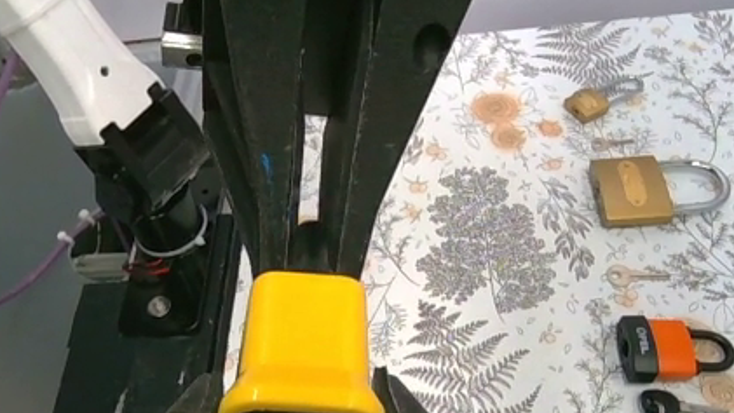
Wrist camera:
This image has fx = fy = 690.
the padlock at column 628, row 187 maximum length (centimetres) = 10.7
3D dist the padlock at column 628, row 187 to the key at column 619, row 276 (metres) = 0.078
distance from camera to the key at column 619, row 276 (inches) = 20.2
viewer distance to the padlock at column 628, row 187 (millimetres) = 539
